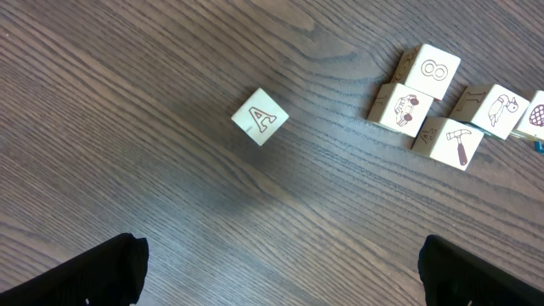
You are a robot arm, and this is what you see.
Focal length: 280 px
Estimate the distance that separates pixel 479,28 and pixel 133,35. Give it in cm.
My estimate is 26.8cm.
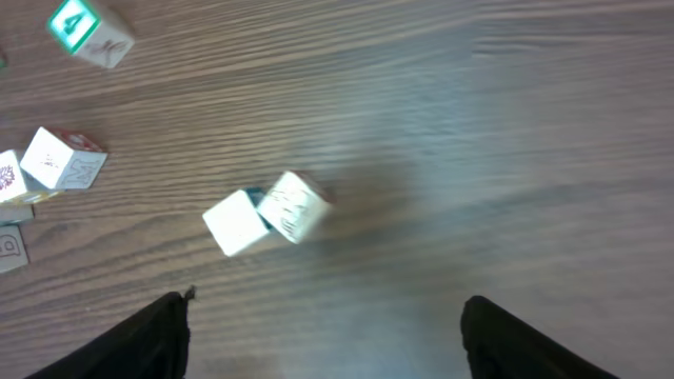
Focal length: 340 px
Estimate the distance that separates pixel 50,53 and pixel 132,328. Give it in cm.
My estimate is 27.6cm.
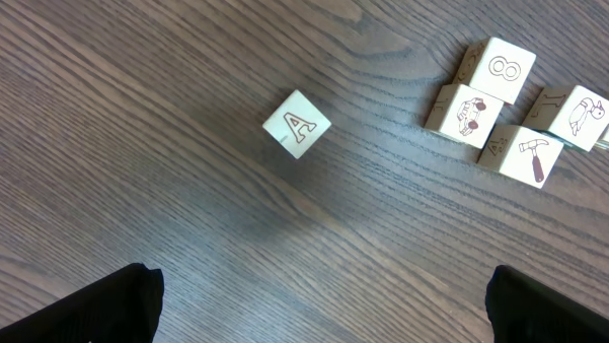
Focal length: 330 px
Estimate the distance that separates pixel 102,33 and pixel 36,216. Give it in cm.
My estimate is 13.9cm.
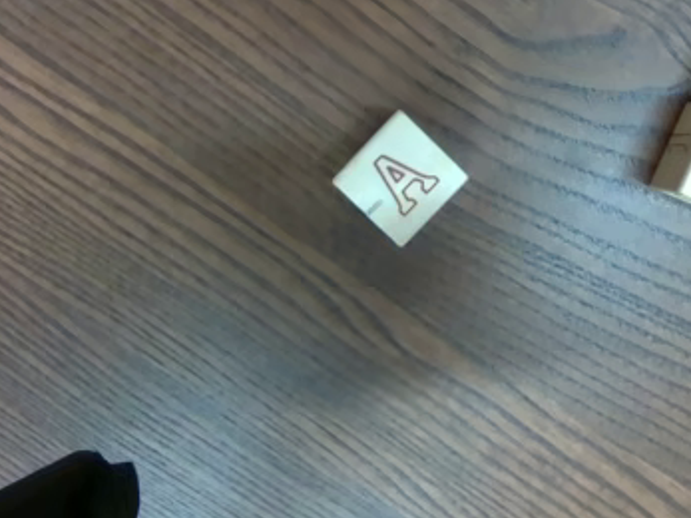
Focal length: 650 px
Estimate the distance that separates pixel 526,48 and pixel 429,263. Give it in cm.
My estimate is 8.0cm.
